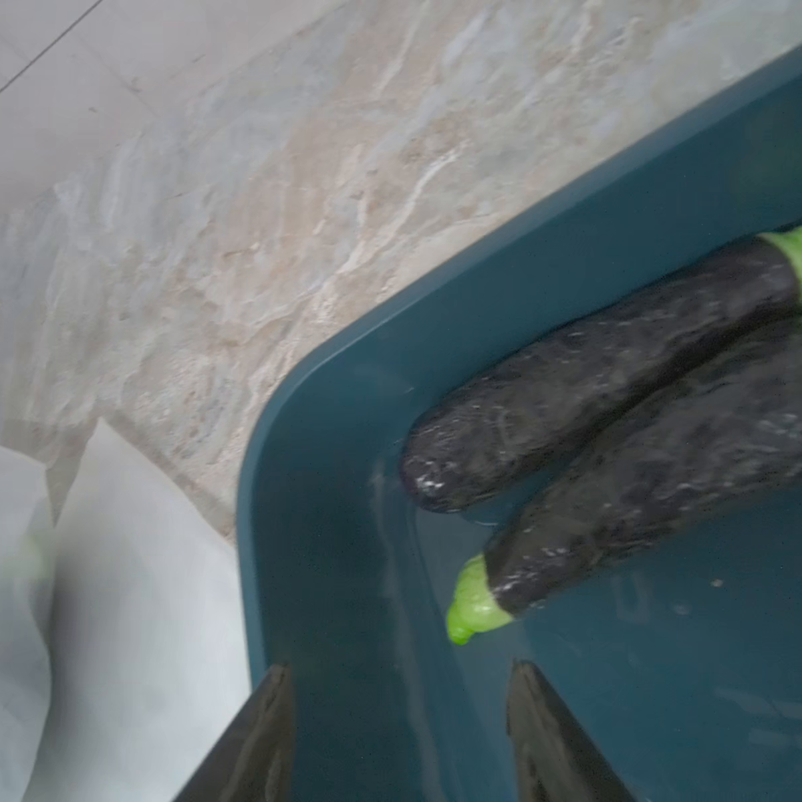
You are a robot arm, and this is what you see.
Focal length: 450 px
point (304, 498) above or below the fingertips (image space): above
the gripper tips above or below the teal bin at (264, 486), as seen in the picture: below
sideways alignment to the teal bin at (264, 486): 50 mm to the left
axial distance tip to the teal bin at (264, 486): 74 mm
